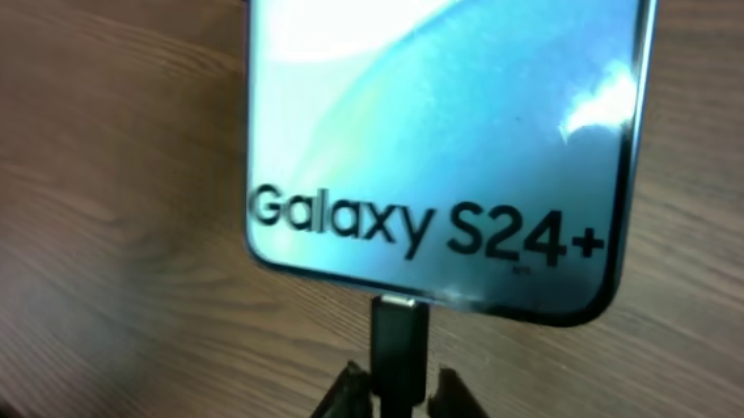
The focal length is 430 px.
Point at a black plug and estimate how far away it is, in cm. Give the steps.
Location: (397, 313)
Opposite edges: (372, 383), (425, 383)
Span in pixels = 425 - 372 = 53 px
Real span ≈ 1.1 cm
Distance from the camera = focal length × real span / span in pixels = 430 × 1.1 / 53 = 8.9 cm
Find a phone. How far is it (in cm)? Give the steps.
Location: (444, 110)
Opposite edges: (248, 158), (634, 163)
Span in pixels = √((634 - 248)² + (163 - 158)²) = 386 px
Real span ≈ 7.1 cm
Distance from the camera = focal length × real span / span in pixels = 430 × 7.1 / 386 = 7.9 cm
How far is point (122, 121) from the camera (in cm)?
38.0
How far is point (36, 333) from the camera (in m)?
0.379
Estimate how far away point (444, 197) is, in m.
0.073
